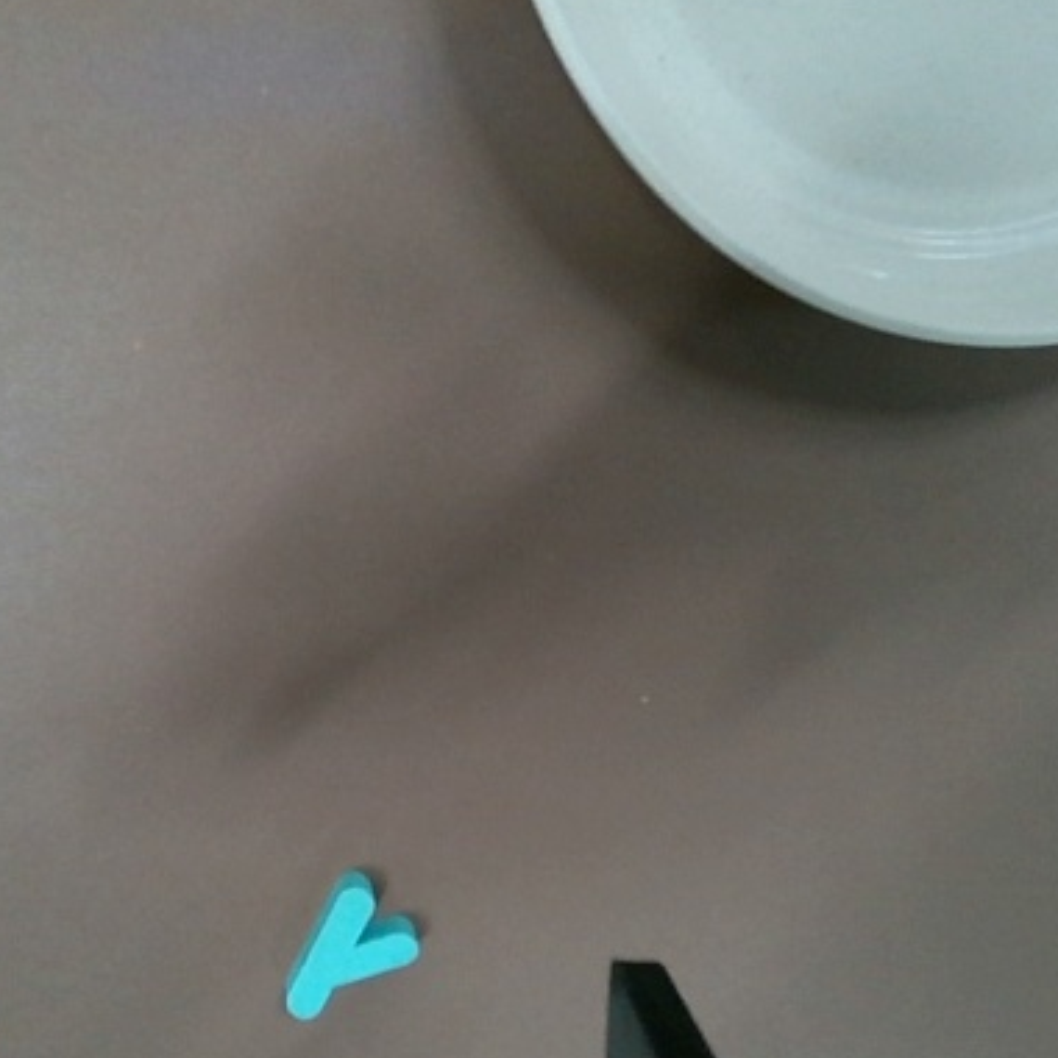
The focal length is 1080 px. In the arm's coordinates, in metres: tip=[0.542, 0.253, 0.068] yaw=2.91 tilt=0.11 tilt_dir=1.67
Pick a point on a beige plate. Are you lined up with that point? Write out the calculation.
Beige plate: at (920, 171)
Spot straight below the gripper: (306, 791)
Gap right in the image ≈ 0.121 m
Gap up in the image ≈ 0.126 m
Image right, in the arm's axes = (cos(yaw), sin(yaw)) = (cos(2.91), sin(2.91)) = (-0.973, 0.230)
Image up, in the arm's axes = (-sin(yaw), cos(yaw)) = (-0.230, -0.973)
Move = gap right × image right + gap up × image up = 0.121 × (-0.973, 0.230) + 0.126 × (-0.230, -0.973) = (-0.147, -0.095) m
Goal = tip + move = (0.542, 0.253) + (-0.147, -0.095) = (0.395, 0.158) m
Distance to move = √((-0.147)² + (-0.095)²) = 0.175 m
Lined up (within 0.02 m)? 0.175 ≥ 0.02, so no
